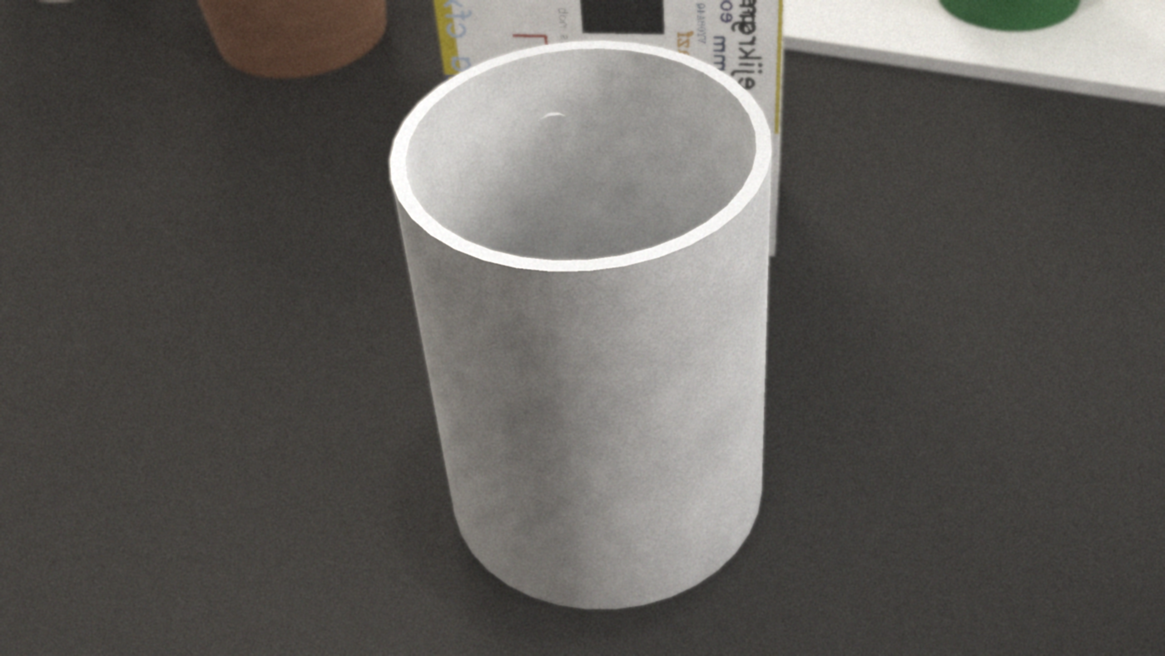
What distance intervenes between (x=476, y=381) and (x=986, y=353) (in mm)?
161

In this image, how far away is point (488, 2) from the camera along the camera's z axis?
39.1 centimetres

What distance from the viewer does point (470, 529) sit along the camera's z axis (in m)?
0.359

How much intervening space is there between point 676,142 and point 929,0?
0.219 meters

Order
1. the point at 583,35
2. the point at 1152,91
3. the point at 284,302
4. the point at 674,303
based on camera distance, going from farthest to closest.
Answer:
1. the point at 1152,91
2. the point at 284,302
3. the point at 583,35
4. the point at 674,303

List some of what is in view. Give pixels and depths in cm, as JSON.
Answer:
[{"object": "mug", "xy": [601, 356], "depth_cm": 29.5}]

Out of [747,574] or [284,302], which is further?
[284,302]

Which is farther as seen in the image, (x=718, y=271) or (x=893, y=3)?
(x=893, y=3)

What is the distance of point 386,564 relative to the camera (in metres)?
0.366

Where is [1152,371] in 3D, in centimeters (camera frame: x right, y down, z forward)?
(15.0, 1.2, 39.6)

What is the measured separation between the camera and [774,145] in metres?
0.411

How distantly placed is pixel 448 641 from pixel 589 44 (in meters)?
0.140

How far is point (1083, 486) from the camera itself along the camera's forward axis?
370 mm

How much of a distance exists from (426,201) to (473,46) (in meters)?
0.087

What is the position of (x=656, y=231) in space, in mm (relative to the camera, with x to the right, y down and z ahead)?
(18, -24, 366)

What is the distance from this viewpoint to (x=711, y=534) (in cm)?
34.7

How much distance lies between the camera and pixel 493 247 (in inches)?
14.25

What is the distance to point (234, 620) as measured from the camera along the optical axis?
0.356m
